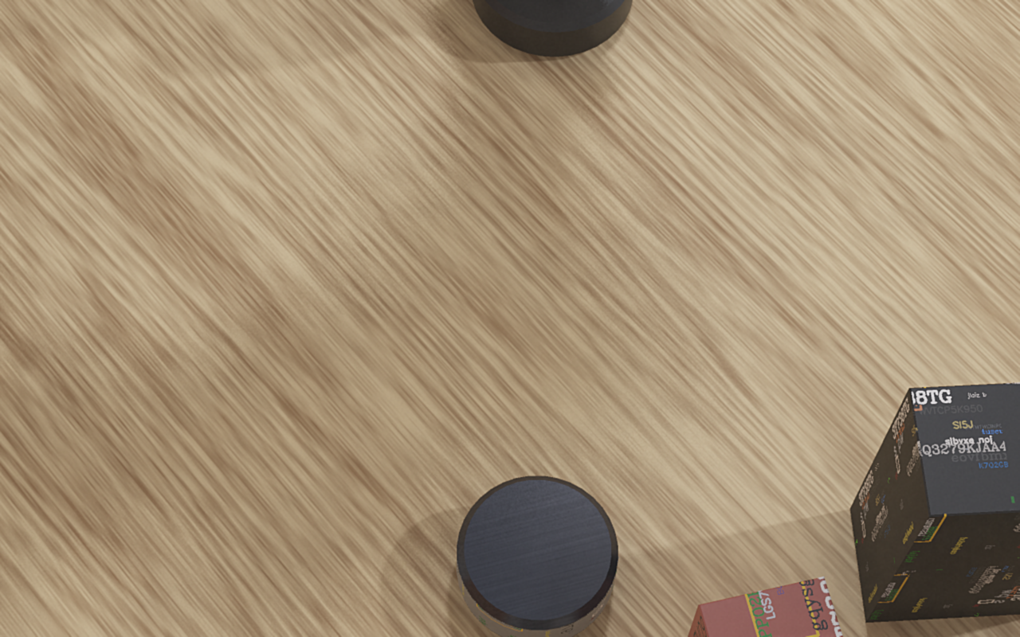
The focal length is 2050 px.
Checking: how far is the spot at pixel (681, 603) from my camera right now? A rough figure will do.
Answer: 109 centimetres
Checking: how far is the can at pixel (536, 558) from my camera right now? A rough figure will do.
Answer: 107 centimetres
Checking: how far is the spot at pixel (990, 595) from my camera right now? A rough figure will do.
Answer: 106 centimetres
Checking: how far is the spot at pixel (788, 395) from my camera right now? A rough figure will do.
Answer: 115 centimetres
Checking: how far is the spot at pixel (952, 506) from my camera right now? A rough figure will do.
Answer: 94 centimetres
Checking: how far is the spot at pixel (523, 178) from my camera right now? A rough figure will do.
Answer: 120 centimetres
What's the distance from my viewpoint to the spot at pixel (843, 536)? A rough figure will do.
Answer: 111 centimetres
